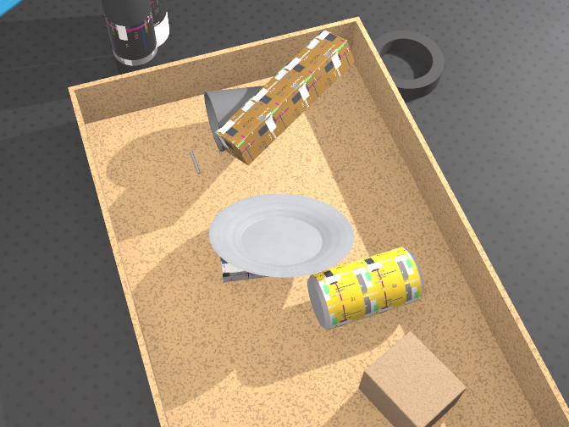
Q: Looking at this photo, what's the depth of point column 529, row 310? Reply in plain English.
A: The camera is 95.9 cm from point column 529, row 310.
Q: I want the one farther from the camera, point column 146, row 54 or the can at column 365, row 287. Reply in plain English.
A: Point column 146, row 54 sits farther back.
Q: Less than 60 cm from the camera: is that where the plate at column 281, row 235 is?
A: No.
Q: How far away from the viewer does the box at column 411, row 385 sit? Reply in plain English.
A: Somewhere near 84.4 cm.
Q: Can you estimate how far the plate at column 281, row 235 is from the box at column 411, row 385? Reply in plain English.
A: Roughly 23.2 cm in a straight line.
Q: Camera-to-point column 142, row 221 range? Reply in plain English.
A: Depth: 100.5 cm.
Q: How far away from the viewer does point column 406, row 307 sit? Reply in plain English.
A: Approximately 95.4 cm.
